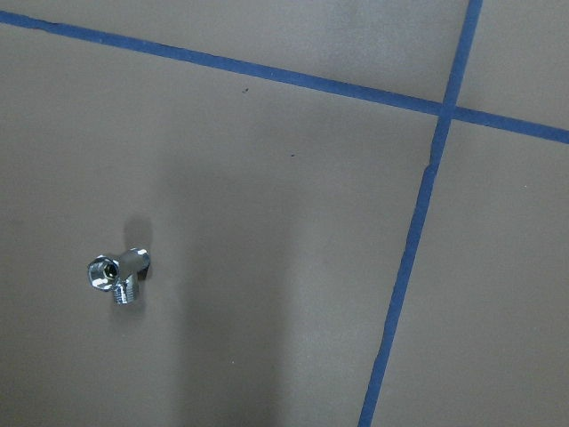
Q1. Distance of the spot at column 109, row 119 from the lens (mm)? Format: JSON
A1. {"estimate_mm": 347}

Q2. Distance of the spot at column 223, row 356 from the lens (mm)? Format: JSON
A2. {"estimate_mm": 350}

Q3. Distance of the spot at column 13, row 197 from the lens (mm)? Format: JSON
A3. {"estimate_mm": 359}

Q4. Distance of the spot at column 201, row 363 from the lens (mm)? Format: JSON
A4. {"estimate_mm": 352}

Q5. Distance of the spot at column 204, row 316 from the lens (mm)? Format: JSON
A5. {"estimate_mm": 349}

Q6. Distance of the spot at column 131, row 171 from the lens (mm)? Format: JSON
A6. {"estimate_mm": 348}

